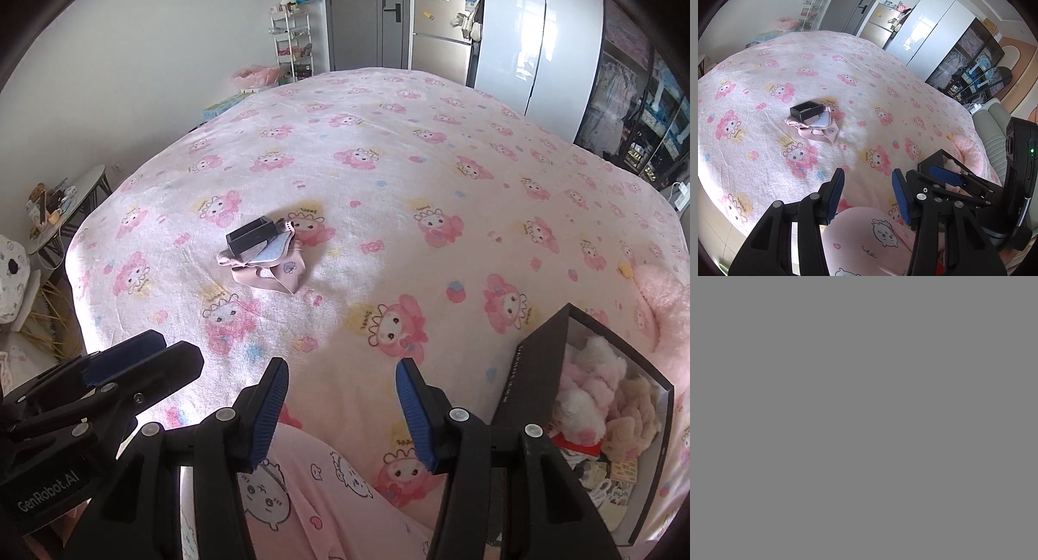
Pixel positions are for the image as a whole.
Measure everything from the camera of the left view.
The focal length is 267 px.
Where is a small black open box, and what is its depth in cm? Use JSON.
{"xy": [252, 235], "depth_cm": 33.0}
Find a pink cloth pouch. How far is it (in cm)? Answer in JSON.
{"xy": [276, 269], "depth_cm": 32.7}
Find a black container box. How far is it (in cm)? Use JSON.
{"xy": [538, 357], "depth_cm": 21.7}
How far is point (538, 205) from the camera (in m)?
0.42
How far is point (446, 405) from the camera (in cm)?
8.2
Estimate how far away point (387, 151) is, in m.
0.49
